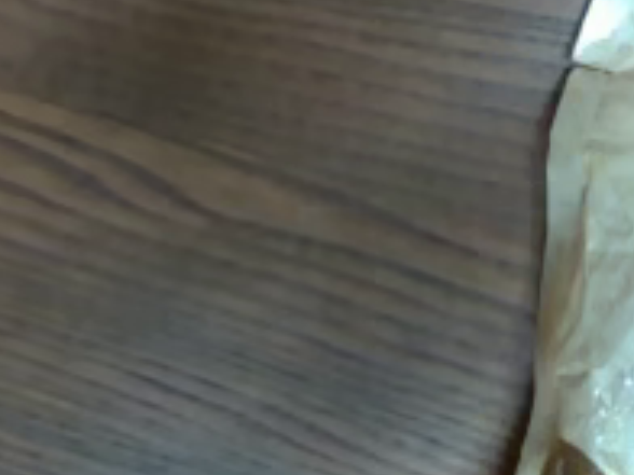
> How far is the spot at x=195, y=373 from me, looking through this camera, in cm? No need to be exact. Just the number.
25
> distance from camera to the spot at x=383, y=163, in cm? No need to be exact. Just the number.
23
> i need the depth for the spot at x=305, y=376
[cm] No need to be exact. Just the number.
25
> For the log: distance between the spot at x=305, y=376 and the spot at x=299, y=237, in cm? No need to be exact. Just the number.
3
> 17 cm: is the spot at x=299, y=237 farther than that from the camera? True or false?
True.
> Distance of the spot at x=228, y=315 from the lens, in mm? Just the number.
249
